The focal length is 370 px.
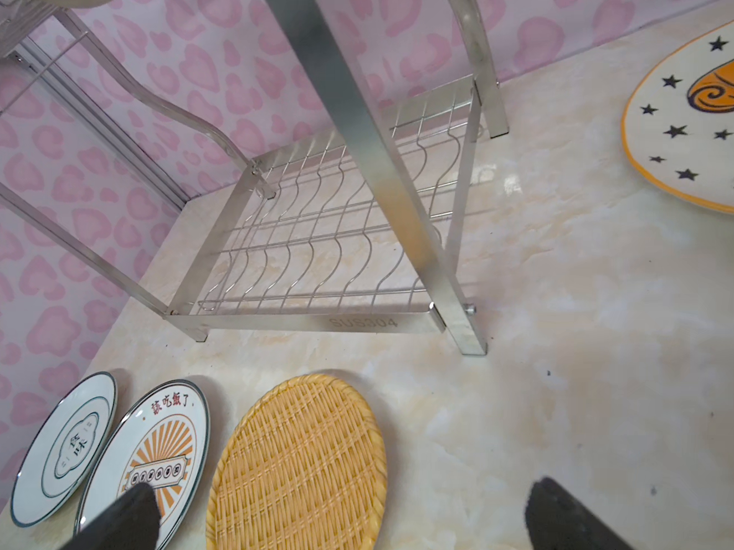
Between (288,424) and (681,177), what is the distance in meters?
0.372

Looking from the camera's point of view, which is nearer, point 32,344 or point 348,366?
point 348,366

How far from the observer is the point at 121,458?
1.424ft

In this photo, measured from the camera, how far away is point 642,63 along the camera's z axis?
412mm

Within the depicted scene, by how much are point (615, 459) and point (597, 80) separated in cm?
37.0

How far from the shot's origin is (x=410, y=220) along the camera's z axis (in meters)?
0.212

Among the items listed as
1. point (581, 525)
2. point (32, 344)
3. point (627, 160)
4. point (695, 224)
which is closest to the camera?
point (581, 525)

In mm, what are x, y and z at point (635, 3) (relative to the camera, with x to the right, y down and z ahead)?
(301, -285, 455)

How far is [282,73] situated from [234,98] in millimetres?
114

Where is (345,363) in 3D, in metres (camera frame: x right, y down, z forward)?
(-0.023, 0.083, 0.369)

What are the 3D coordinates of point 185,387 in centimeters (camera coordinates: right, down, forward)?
(-22.2, 12.9, 43.4)

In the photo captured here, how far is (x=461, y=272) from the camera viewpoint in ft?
1.198

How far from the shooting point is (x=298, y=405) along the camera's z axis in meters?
0.347

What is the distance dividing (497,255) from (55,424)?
2.244 ft

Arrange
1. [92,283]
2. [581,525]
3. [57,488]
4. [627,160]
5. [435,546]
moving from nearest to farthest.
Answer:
[581,525] < [435,546] < [627,160] < [57,488] < [92,283]

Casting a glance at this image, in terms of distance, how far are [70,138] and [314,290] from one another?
66.5cm

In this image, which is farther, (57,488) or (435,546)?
(57,488)

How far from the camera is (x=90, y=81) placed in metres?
0.704

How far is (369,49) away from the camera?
55.4 cm

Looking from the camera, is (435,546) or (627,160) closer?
(435,546)

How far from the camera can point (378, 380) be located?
34.2cm

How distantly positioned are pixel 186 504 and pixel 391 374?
0.225 m

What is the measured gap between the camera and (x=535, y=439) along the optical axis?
0.852ft
